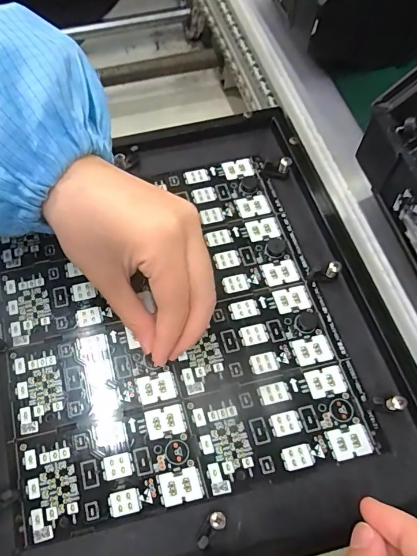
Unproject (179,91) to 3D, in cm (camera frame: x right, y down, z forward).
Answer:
(-4.1, -22.9, 53.4)

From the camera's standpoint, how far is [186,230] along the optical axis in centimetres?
19.7

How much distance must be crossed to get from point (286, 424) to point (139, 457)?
0.284 ft

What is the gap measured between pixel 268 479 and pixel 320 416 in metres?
0.048

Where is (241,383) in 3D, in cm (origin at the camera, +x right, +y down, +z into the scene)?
(1.9, 6.5, 24.0)

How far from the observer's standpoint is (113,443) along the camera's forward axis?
8.41 inches

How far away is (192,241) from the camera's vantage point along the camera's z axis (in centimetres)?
20.0

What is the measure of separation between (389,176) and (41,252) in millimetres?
221

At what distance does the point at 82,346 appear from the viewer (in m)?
0.240

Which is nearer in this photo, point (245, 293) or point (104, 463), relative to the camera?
point (104, 463)

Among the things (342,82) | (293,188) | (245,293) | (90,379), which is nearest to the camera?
(90,379)

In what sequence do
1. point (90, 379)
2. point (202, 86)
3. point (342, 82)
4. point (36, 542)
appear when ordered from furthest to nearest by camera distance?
point (202, 86)
point (342, 82)
point (90, 379)
point (36, 542)

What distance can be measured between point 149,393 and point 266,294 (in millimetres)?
101

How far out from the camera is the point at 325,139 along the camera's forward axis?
0.332m

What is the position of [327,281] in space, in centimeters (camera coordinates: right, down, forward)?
(7.7, 0.5, 27.7)

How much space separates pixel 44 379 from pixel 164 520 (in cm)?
10.6

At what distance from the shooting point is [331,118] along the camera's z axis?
0.342 meters

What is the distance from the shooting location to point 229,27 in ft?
1.393

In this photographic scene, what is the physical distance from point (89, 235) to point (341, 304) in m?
0.169

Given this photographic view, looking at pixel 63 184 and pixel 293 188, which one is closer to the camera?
pixel 63 184

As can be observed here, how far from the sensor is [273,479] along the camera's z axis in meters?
0.214

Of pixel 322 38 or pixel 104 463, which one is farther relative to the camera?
pixel 322 38

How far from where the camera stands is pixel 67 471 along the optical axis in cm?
20.3
